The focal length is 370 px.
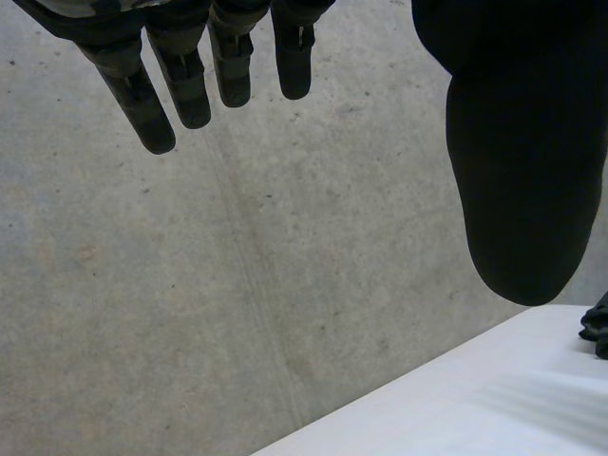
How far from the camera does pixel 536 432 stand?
0.455 meters

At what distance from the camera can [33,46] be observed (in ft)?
2.020

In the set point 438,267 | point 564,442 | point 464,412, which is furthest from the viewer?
point 438,267

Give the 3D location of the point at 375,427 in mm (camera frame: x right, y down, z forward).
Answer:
(113, 314, 594)

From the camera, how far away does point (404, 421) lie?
580 millimetres

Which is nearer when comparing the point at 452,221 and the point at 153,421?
the point at 153,421

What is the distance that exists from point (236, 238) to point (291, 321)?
186 mm

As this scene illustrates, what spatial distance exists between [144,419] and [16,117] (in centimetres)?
52.8

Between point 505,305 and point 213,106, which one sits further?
point 505,305

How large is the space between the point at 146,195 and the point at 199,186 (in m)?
0.090

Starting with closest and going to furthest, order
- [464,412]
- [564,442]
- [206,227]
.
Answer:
[564,442]
[464,412]
[206,227]

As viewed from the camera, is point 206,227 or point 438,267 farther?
point 438,267

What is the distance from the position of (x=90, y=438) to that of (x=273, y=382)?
0.967 feet

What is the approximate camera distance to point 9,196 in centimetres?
57.6

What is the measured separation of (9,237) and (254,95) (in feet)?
1.582

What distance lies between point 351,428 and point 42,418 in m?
0.475

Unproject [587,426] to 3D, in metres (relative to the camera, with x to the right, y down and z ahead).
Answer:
(0.334, 0.231, 0.438)

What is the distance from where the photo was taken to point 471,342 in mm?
811

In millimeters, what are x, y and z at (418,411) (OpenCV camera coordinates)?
(182, 291, 596)

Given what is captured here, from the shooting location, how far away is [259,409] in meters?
0.659

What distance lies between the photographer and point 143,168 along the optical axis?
2.131ft

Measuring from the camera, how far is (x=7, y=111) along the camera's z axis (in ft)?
1.937

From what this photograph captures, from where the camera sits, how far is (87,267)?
0.599 metres
